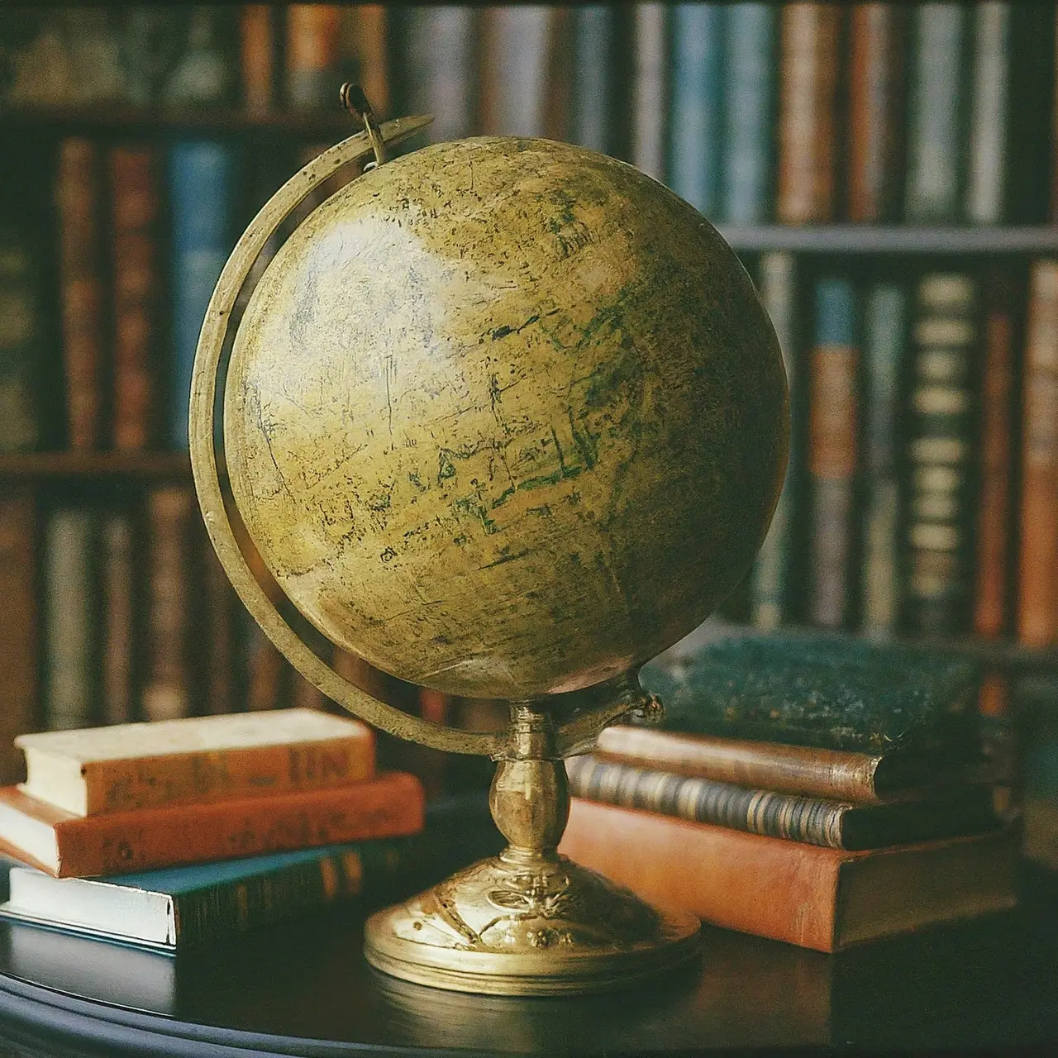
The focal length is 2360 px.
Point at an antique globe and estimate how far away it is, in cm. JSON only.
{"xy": [496, 490], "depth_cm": 99.2}
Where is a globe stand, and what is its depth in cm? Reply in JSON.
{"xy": [529, 903], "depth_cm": 107.0}
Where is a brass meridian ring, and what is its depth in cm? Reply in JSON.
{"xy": [220, 512], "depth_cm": 109.3}
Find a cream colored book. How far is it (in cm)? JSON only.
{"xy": [196, 760], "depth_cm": 117.4}
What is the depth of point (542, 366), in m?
0.988
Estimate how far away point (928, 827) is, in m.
1.166
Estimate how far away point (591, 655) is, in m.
1.041
